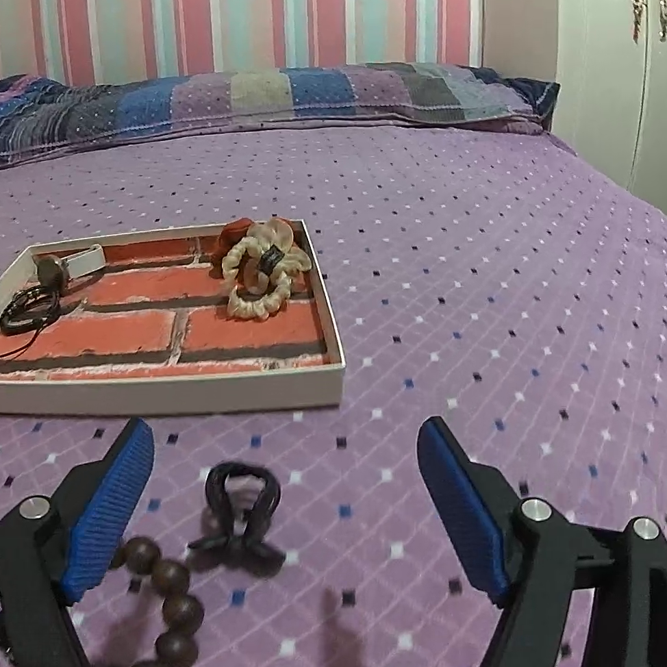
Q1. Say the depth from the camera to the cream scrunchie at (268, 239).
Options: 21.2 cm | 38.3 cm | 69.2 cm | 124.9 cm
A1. 38.3 cm

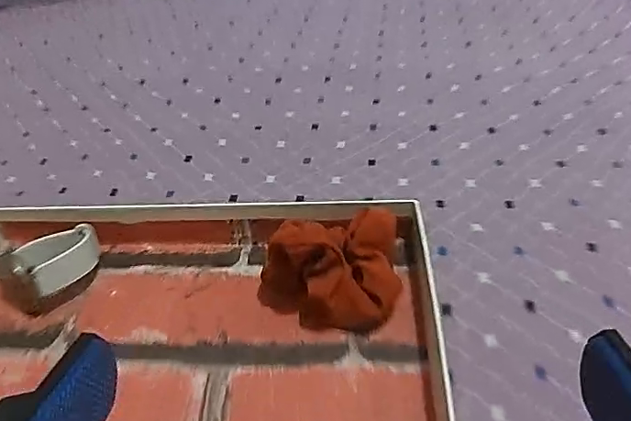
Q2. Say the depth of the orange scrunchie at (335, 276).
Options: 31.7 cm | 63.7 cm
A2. 31.7 cm

